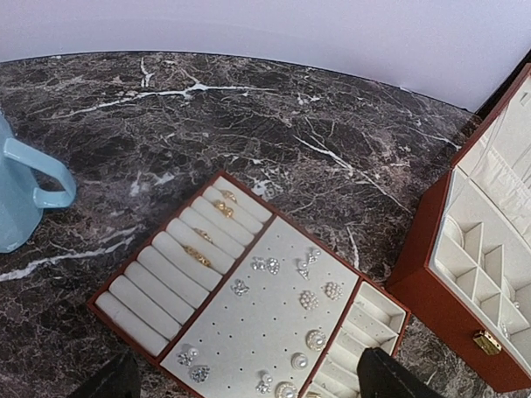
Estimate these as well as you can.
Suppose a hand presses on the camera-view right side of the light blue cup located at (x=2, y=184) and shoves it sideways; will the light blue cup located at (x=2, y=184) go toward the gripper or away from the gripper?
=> away from the gripper
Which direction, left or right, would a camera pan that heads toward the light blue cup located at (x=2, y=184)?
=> left
